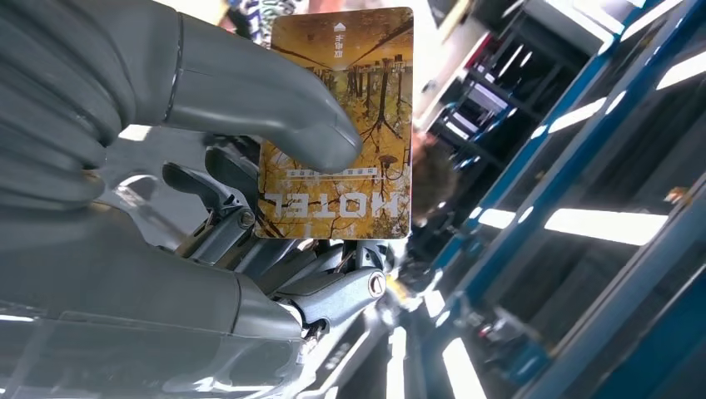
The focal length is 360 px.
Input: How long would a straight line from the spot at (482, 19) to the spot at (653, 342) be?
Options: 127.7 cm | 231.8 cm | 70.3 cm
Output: 231.8 cm
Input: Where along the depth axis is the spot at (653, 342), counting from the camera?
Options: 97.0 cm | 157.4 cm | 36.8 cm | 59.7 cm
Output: 157.4 cm
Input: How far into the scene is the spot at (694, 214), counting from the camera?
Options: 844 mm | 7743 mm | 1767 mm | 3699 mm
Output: 1767 mm
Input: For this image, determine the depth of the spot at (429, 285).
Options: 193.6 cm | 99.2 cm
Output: 193.6 cm
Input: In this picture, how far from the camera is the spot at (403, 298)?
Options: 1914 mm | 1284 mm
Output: 1914 mm
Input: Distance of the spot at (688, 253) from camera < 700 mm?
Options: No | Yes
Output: No
